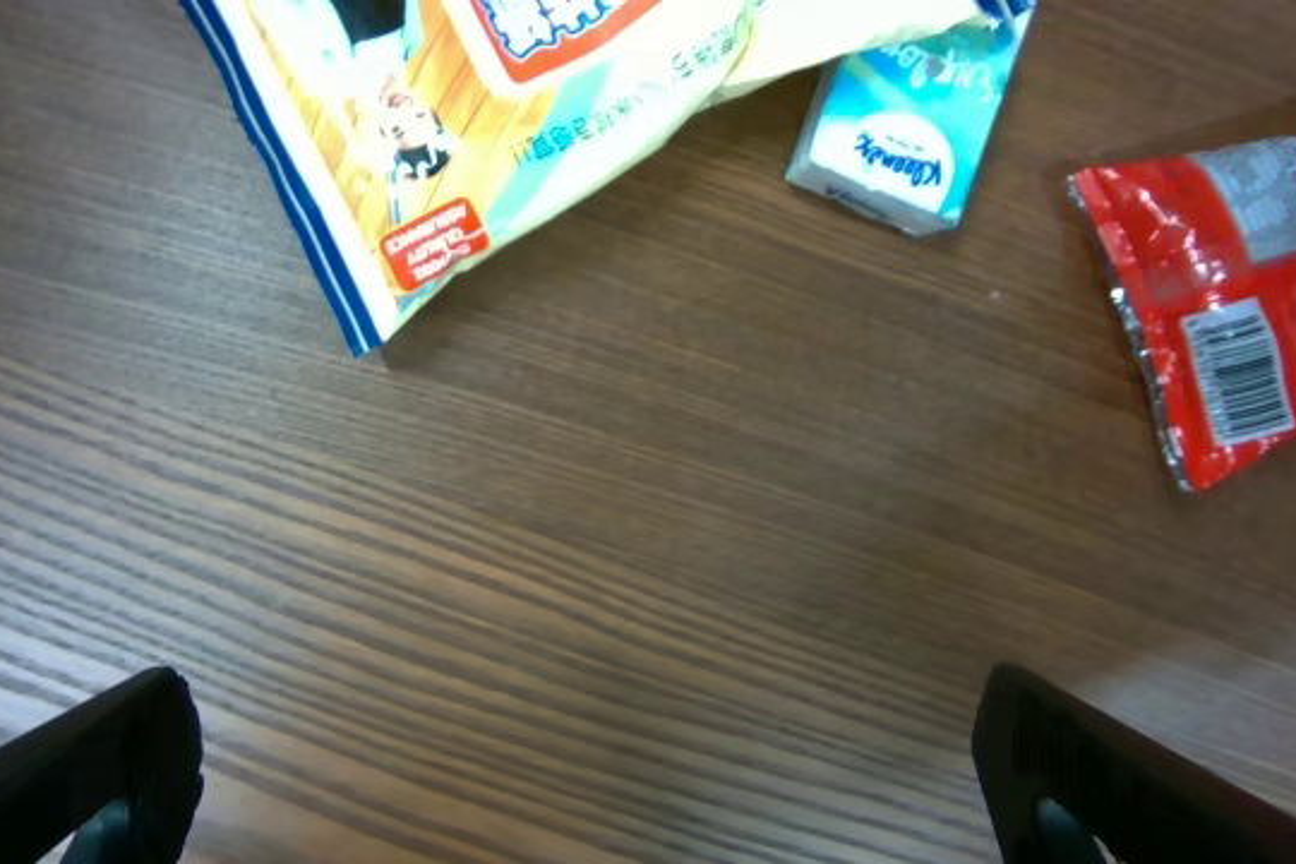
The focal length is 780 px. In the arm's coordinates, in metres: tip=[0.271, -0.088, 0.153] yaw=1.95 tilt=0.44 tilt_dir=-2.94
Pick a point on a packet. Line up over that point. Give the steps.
Packet: pixel (1222, 226)
Spot straight below the gripper: (541, 525)
Gap right in the image ≈ 0.223 m
Gap up in the image ≈ 0.101 m
Image right, in the arm's axes = (cos(yaw), sin(yaw)) = (cos(1.95), sin(1.95)) = (-0.370, 0.929)
Image up, in the arm's axes = (-sin(yaw), cos(yaw)) = (-0.929, -0.370)
Move = gap right × image right + gap up × image up = 0.223 × (-0.370, 0.929) + 0.101 × (-0.929, -0.370) = (-0.176, 0.170) m
Target = tip + move = (0.271, -0.088) + (-0.176, 0.170) = (0.095, 0.082) m
Distance to move = √((-0.176)² + 0.170²) = 0.245 m
Lined up before moving (within 0.02 m)? 0.245 ≥ 0.02, so no
